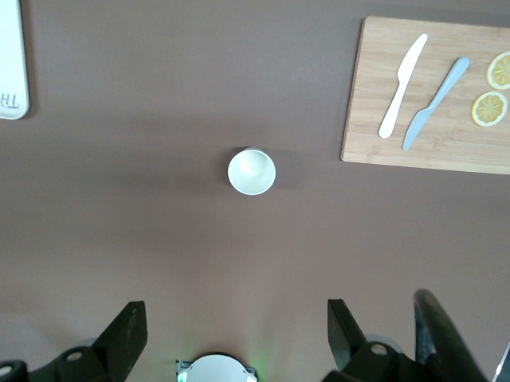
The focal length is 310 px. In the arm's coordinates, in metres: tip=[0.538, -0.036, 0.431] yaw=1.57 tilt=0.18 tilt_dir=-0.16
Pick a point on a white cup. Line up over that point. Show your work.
White cup: at (252, 170)
Where the gripper would land: (254, 161)
Error right in the picture ≈ -0.004 m
Error up in the picture ≈ -0.017 m
Picture right, in the arm's axes = (cos(yaw), sin(yaw)) = (cos(1.57), sin(1.57)) = (0.001, 1.000)
Picture up, in the arm's axes = (-sin(yaw), cos(yaw)) = (-1.000, 0.001)
Move = error right * picture right + error up * picture up = -0.004 * (0.001, 1.000) + (-0.017) * (-1.000, 0.001) = (0.017, -0.004) m
Goal = tip + move = (0.538, -0.036) + (0.017, -0.004) = (0.555, -0.040) m
Length of the move = sqrt(0.017^2 + (-0.004)^2) = 0.017 m
Lined up already (within 0.02 m)? 0.017 < 0.02, so yes
